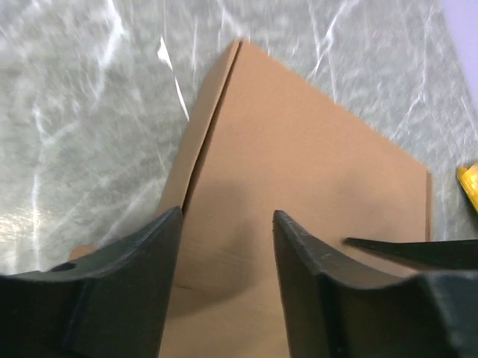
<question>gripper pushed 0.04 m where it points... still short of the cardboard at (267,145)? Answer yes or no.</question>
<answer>Yes</answer>
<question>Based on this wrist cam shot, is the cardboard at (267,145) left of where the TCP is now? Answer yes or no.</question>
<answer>No</answer>
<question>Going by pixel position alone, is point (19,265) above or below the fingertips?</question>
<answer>Below</answer>
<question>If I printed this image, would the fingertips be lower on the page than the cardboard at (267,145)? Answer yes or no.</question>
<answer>Yes</answer>
